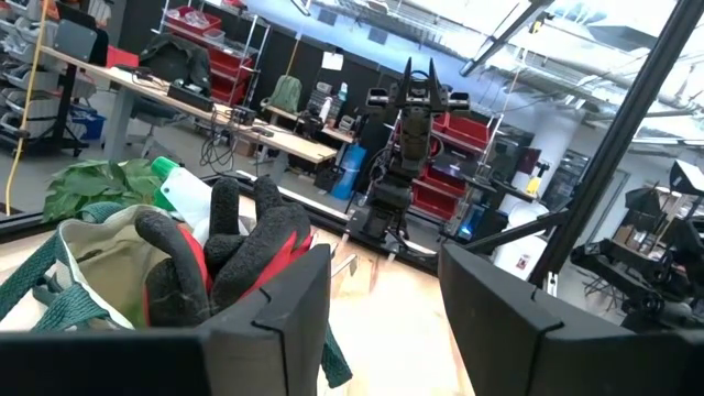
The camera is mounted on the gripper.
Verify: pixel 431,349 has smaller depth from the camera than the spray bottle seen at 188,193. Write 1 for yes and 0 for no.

0

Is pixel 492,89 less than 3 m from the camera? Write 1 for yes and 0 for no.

0

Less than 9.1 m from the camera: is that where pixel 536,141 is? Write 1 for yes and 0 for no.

1

